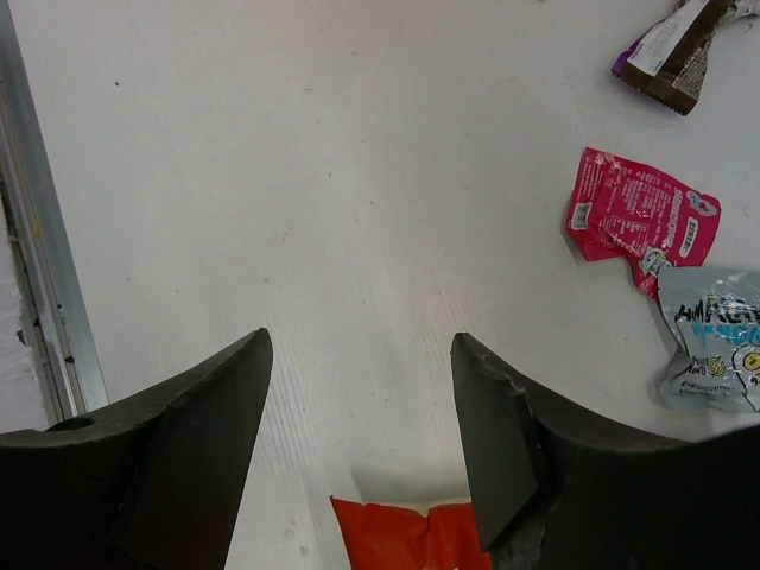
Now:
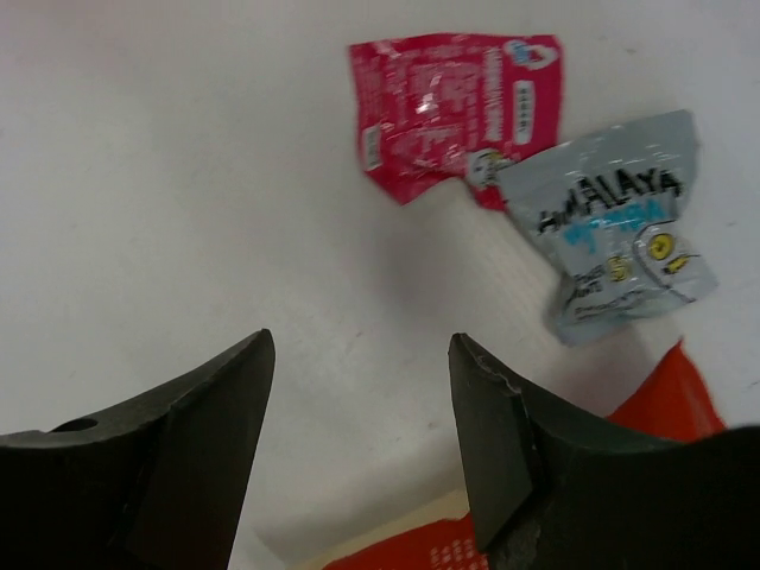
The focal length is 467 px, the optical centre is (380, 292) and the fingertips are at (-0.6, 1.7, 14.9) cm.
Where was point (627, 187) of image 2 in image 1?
[741, 313]
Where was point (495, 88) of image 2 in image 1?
[675, 214]
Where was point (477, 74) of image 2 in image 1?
[667, 201]
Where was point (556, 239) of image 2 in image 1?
[686, 327]
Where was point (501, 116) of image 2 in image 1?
[674, 233]
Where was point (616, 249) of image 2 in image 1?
[719, 353]
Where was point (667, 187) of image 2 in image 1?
out of view
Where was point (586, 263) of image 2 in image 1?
[699, 352]
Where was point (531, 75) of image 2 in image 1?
[698, 217]
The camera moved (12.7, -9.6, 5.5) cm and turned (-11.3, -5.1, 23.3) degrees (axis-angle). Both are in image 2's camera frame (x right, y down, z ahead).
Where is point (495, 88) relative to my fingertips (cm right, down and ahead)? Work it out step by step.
Same point in image 1: (675, 214)
Lens distortion: small
Without the rotation = (675, 214) rotated by (11.3, 5.1, -23.3) degrees = (680, -31)
Parallax in x = 680 − 495 = 185 px
Pixels from centre = 680 − 380 = 300 px
Depth = (focal length × move right − pixels from centre × move ahead) ÷ parallax = (467 × 12.7 − 300 × 5.5) ÷ 185 = (5930.9 − 1650) ÷ 185 = 4280.9 ÷ 185 = 23.1 cm
Right of the camera ≈ 5.8 cm
Down from the camera ≈ -10.2 cm
Offset = (right, down, depth) − fingertips = (5.8, -10.2, 23.1) − (-0.6, 1.7, 14.9) = (6.4, -11.9, 8.2) cm
Would the fingertips close on that exact spot? no
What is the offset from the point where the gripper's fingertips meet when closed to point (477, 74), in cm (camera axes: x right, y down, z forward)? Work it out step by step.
Same point in image 1: (667, 201)
Lens distortion: small
Without the rotation = (667, 201) rotated by (11.3, 5.1, -23.3) degrees = (666, -42)
Parallax in x = 666 − 477 = 189 px
Pixels from centre = 666 − 380 = 286 px
Depth = (focal length × move right − pixels from centre × move ahead) ÷ parallax = (467 × 12.7 − 286 × 5.5) ÷ 189 = (5930.9 − 1573) ÷ 189 = 4357.9 ÷ 189 = 23.1 cm
Right of the camera ≈ 4.9 cm
Down from the camera ≈ -10.9 cm
Offset = (right, down, depth) − fingertips = (4.9, -10.9, 23.1) − (-0.6, 1.7, 14.9) = (5.5, -12.6, 8.2) cm
Would the fingertips close on that exact spot? no
